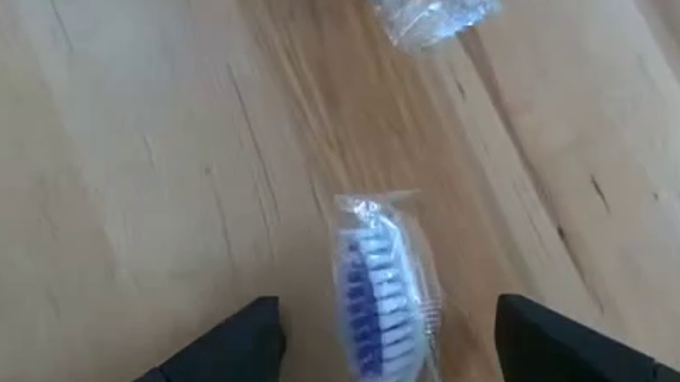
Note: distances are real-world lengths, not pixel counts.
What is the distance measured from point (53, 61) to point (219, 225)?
0.039 metres

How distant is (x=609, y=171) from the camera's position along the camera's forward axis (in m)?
0.101

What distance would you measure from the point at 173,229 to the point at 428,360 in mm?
48

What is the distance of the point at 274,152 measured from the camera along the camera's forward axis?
3.71 inches

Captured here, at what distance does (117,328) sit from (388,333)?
44 millimetres

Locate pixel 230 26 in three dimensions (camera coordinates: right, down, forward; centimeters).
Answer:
(-1.9, -2.9, 9.7)

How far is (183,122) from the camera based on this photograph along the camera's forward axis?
0.305ft

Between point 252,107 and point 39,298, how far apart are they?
0.046 meters

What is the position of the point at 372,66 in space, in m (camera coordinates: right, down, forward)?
(0.006, -0.022, 0.099)

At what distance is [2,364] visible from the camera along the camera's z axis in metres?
0.084

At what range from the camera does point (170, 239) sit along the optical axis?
0.090 m

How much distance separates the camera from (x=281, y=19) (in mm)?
98

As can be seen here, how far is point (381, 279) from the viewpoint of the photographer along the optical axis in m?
0.091

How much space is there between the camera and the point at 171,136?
0.303ft

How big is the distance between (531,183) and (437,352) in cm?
3.5

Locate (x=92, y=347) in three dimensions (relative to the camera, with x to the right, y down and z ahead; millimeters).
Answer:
(-40, 25, 86)

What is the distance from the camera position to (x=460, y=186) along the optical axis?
0.097m
